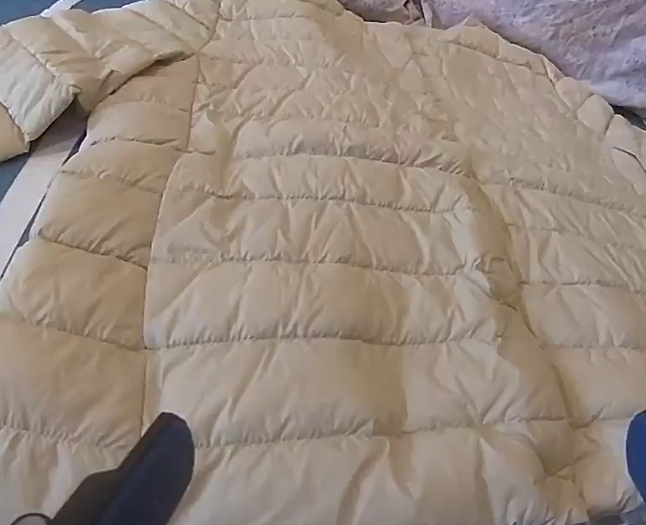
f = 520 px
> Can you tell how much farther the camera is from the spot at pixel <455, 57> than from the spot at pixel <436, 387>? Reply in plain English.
The additional distance from the camera to the spot at pixel <455, 57>, beyond the spot at pixel <436, 387>, is 0.290 metres.
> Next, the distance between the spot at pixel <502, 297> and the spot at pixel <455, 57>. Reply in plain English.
The distance of the spot at pixel <502, 297> from the spot at pixel <455, 57> is about 0.343 metres.
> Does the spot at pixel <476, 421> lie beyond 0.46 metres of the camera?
no
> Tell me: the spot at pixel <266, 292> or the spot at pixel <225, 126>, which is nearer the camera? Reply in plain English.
Of the spot at pixel <266, 292> and the spot at pixel <225, 126>, the lower depth value goes to the spot at pixel <266, 292>.
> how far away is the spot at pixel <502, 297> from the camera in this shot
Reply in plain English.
Looking through the camera, the spot at pixel <502, 297> is about 0.273 metres away.
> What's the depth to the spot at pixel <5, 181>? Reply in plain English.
In this image, the depth of the spot at pixel <5, 181> is roughly 0.293 metres.
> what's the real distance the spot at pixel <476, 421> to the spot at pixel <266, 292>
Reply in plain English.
The estimated distance from the spot at pixel <266, 292> to the spot at pixel <476, 421> is 0.113 metres.
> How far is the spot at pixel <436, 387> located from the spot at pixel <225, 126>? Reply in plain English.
The distance of the spot at pixel <436, 387> from the spot at pixel <225, 126> is about 0.216 metres.
